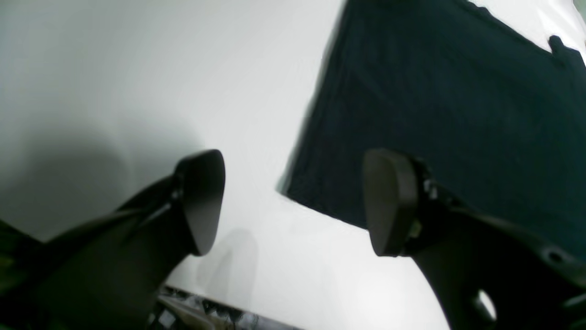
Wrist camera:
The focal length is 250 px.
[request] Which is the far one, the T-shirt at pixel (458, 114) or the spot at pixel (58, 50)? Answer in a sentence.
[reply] Between the T-shirt at pixel (458, 114) and the spot at pixel (58, 50), the greater distance from the camera belongs to the T-shirt at pixel (458, 114).
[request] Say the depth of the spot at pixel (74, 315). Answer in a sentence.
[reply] The distance from the camera to the spot at pixel (74, 315) is 5.0 cm.
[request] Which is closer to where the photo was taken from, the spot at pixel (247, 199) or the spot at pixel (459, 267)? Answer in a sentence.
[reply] The nearer to the camera, of the spot at pixel (247, 199) and the spot at pixel (459, 267), is the spot at pixel (459, 267).
